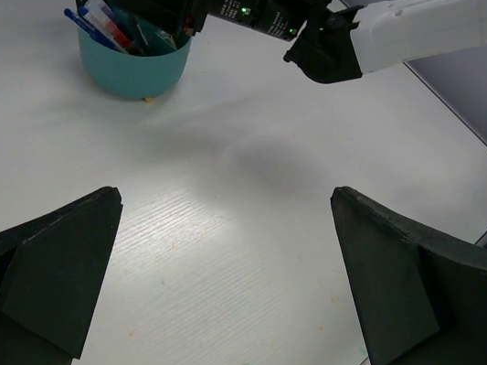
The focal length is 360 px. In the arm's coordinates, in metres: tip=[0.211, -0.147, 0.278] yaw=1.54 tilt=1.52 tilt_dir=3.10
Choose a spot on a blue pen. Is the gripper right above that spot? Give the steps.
Blue pen: at (79, 21)
Where the gripper would land: (158, 322)
Gap right in the picture: about -0.137 m
Gap up in the picture: about 0.276 m
Picture right, in the arm's axes = (cos(yaw), sin(yaw)) = (cos(1.54), sin(1.54)) = (0.031, 1.000)
Picture up, in the arm's axes = (-sin(yaw), cos(yaw)) = (-1.000, 0.031)
Move = gap right * picture right + gap up * picture up = -0.137 * (0.031, 1.000) + 0.276 * (-1.000, 0.031) = (-0.280, -0.128) m
Target = tip + move = (0.211, -0.147) + (-0.280, -0.128) = (-0.069, -0.275) m
Length of the move = sqrt((-0.280)^2 + (-0.128)^2) = 0.308 m
Lined up (within 0.02 m)? 0.308 >= 0.02, so no
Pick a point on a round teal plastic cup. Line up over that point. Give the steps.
Round teal plastic cup: at (130, 76)
Where the gripper would land: (158, 322)
Gap right in the picture: about -0.076 m
Gap up in the picture: about 0.267 m
Picture right, in the arm's axes = (cos(yaw), sin(yaw)) = (cos(1.54), sin(1.54)) = (0.031, 1.000)
Picture up, in the arm's axes = (-sin(yaw), cos(yaw)) = (-1.000, 0.031)
Move = gap right * picture right + gap up * picture up = -0.076 * (0.031, 1.000) + 0.267 * (-1.000, 0.031) = (-0.269, -0.068) m
Target = tip + move = (0.211, -0.147) + (-0.269, -0.068) = (-0.058, -0.215) m
Length of the move = sqrt((-0.269)^2 + (-0.068)^2) = 0.277 m
Lined up already (within 0.02 m)? 0.277 >= 0.02, so no
